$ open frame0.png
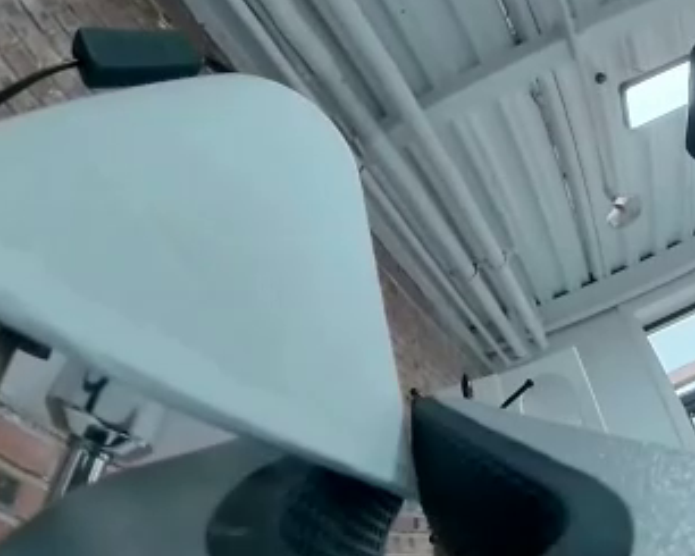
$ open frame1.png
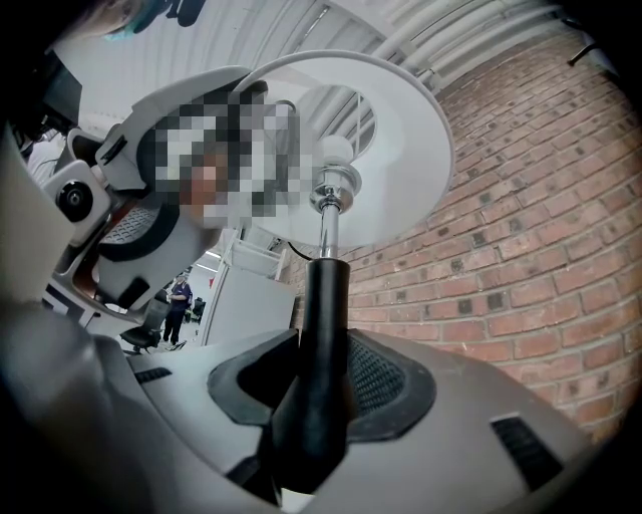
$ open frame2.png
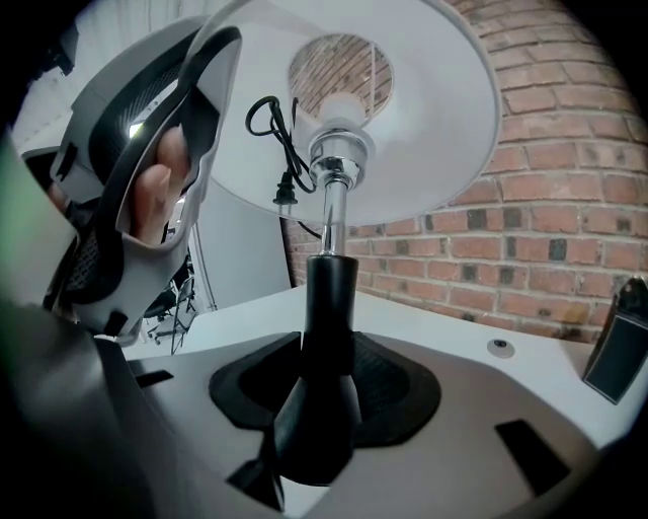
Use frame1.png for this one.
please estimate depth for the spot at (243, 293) 2.8 feet.
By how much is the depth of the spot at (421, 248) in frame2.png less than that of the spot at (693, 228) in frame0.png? 4.5 feet.
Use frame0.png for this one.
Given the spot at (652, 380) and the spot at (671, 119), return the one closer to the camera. The spot at (671, 119).
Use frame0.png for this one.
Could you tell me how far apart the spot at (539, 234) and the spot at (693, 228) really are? 4.3 feet.
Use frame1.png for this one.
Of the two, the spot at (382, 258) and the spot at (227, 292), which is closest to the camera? The spot at (382, 258).
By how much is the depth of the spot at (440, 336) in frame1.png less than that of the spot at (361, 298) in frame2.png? 0.6 feet.
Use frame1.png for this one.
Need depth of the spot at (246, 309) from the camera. 2.8 feet.
